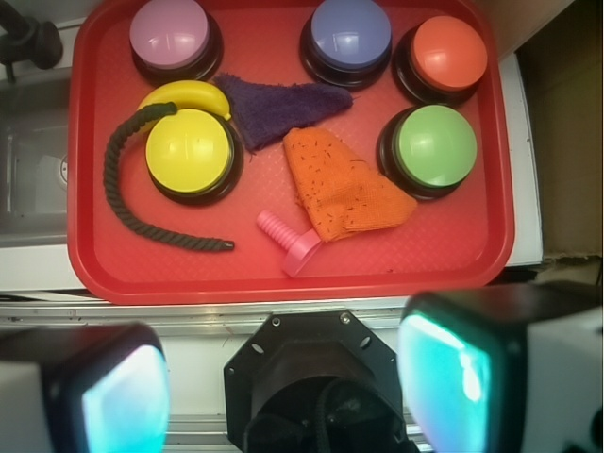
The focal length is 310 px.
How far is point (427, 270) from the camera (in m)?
0.29
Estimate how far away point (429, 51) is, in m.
0.27
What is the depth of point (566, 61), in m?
0.27
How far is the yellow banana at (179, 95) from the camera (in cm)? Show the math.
True size: about 6.8 cm
Opposite edges: (150, 92), (228, 102)
Size in the image = sqrt((228 - 150)^2 + (102 - 92)^2) = 79 px
Depth = focal length * true size / size in the image = 310 * 6.8 / 79 = 26.7 cm
